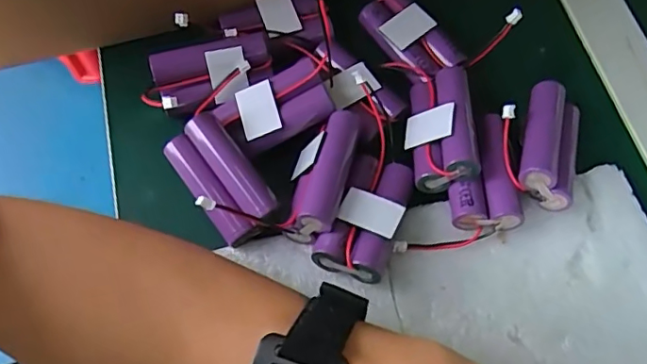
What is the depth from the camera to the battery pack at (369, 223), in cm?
27.6
